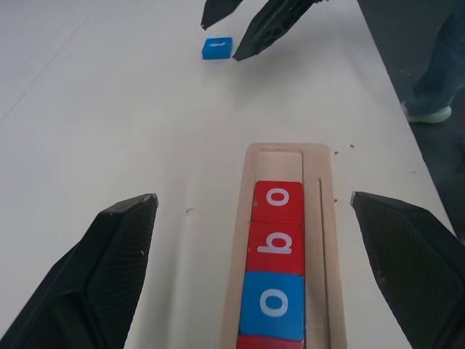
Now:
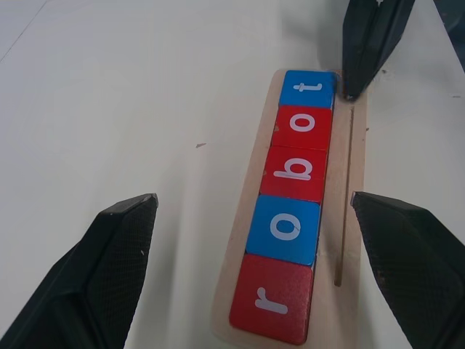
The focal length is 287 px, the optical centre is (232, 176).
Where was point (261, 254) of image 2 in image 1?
[254, 332]
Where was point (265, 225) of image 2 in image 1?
[255, 303]
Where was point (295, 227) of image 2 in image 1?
[283, 302]
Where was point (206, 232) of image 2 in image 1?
[199, 309]
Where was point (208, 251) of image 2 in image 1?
[201, 330]
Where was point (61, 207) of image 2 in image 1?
hidden
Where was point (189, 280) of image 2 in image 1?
out of view
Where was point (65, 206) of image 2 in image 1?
hidden
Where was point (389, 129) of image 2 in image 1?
hidden
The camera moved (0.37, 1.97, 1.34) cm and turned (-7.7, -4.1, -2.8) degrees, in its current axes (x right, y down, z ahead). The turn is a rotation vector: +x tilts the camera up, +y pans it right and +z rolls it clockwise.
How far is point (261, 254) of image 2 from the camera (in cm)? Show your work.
In image 1: (254, 332)
Lens distortion: small
Without the rotation = (254, 332) rotated by (7.7, 4.1, 2.8) degrees = (267, 287)
Disparity in y = 287 - 254 = 33 px
Pixels from centre = 287 - 176 = 111 px
Depth = (focal length × move down - pixels from centre × move ahead) / disparity = (287 × 1.97 - 111 × 1.34) / 33 = (565.39 - 148.74) / 33 = 416.65 / 33 = 12.6 cm
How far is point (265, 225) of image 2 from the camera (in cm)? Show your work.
In image 1: (255, 303)
Lens distortion: small
Without the rotation = (255, 303) rotated by (7.7, 4.1, 2.8) degrees = (269, 261)
Disparity in y = 261 - 225 = 36 px
Pixels from centre = 261 - 176 = 85 px
Depth = (focal length × move down - pixels from centre × move ahead) / disparity = (287 × 1.97 - 85 × 1.34) / 36 = (565.39 - 113.9) / 36 = 451.49 / 36 = 12.5 cm
